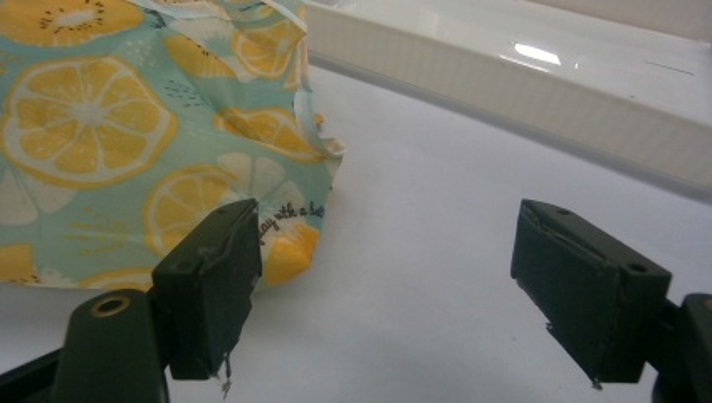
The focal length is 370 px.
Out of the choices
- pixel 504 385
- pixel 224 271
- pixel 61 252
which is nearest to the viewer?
pixel 224 271

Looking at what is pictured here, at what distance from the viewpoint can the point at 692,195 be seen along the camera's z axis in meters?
0.21

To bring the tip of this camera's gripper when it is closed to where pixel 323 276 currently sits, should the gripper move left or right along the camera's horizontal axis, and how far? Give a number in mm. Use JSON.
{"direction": "left", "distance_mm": 23}

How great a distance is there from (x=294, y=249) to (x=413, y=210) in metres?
0.08

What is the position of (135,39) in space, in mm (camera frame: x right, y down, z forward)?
(-85, -62, 139)

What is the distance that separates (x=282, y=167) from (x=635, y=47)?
342 mm

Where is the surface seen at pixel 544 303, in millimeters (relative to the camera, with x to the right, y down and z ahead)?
(45, 24, 85)

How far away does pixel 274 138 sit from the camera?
150 mm

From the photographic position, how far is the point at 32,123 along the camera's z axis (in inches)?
4.50

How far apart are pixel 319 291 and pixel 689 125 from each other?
20.6 cm

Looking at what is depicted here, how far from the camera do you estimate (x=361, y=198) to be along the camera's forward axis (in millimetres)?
191

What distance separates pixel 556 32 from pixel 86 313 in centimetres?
38.3

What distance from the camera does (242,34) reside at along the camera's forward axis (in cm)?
17.6

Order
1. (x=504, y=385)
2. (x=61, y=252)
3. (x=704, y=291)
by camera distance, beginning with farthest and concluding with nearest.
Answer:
1. (x=704, y=291)
2. (x=504, y=385)
3. (x=61, y=252)

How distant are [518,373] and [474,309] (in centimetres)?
2.8

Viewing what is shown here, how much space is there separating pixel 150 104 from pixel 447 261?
0.14 meters

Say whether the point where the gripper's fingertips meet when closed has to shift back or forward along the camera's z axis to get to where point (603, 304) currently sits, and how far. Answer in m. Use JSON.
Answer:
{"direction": "back", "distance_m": 0.043}

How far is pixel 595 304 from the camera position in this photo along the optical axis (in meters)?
0.07

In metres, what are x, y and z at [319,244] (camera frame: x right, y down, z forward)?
(-0.017, 0.020, 0.172)

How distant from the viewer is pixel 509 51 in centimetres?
29.8

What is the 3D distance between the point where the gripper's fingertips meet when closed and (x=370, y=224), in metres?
0.07

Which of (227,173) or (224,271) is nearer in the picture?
(224,271)

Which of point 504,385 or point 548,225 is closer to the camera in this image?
point 548,225

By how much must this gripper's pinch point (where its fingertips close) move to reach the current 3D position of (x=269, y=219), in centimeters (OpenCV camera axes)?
(-3.9, 0.0, 1.4)

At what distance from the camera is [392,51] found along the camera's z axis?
240 millimetres

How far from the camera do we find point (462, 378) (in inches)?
5.48

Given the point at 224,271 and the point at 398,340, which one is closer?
the point at 224,271
